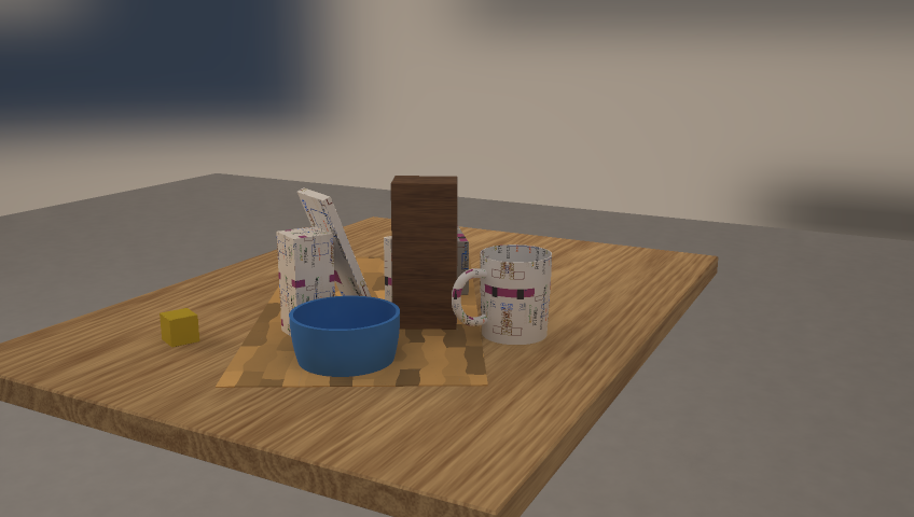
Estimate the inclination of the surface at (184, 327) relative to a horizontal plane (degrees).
About 90°
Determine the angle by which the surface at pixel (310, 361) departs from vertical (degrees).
About 11°
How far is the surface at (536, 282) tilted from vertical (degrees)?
About 1°
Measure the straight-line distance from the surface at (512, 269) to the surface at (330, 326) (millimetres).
About 206 millimeters
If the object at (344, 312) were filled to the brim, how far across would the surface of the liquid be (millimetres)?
About 104 millimeters
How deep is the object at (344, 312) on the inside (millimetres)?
About 45 millimeters
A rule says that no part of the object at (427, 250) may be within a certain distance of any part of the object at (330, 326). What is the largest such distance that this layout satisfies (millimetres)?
About 43 millimeters
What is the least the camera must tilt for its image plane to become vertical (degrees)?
About 15°
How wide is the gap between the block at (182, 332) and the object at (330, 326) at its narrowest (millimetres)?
About 119 millimeters
